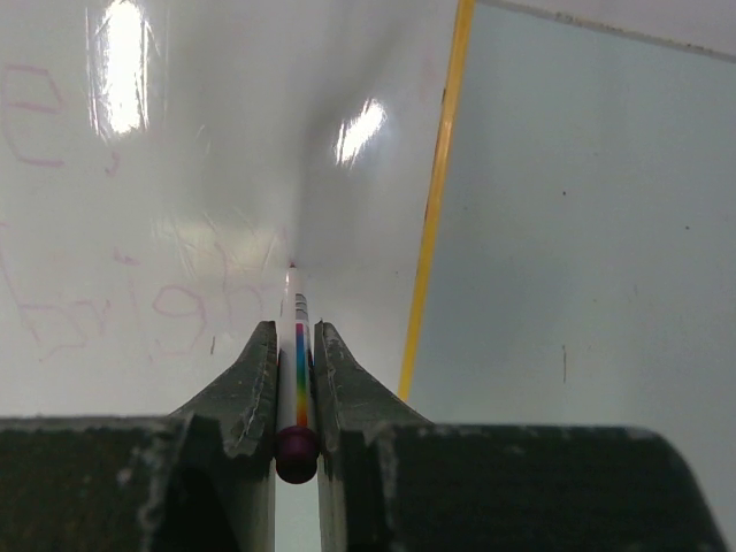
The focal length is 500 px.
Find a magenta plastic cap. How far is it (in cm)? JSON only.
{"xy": [298, 449], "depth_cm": 8.9}
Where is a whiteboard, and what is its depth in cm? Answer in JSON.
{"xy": [87, 158], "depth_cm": 20.3}
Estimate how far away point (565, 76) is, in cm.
42.6
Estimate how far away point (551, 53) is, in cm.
43.5
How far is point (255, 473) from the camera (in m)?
0.07
